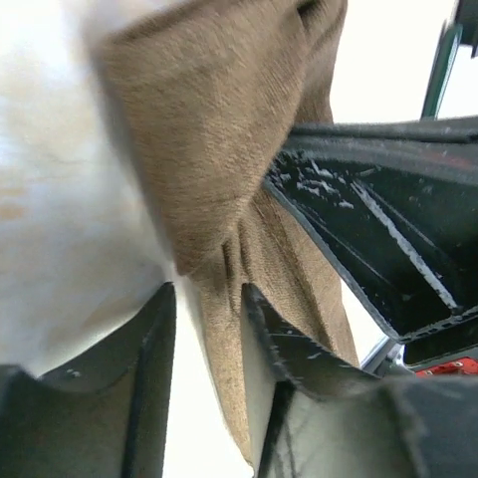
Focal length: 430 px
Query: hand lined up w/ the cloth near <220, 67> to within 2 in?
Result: No.
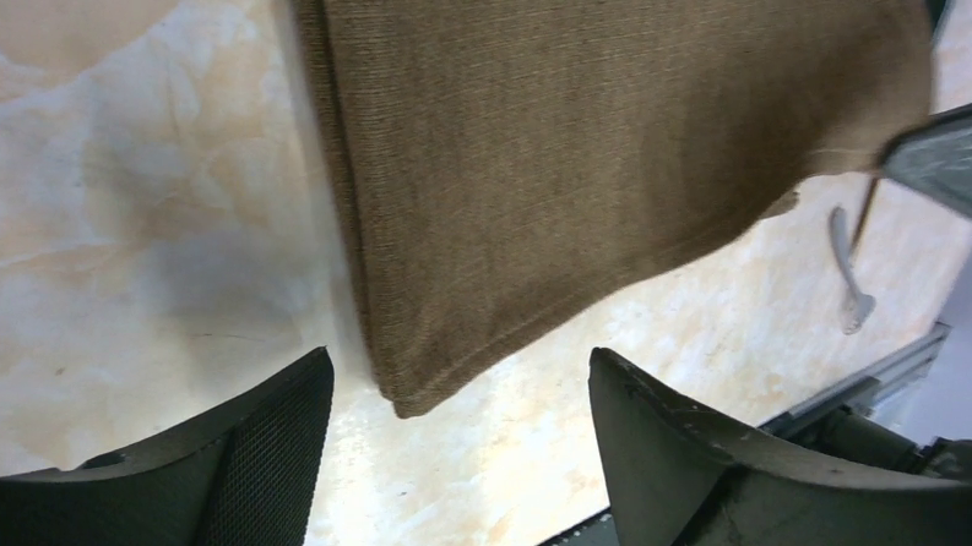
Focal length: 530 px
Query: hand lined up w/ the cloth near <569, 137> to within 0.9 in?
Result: No.
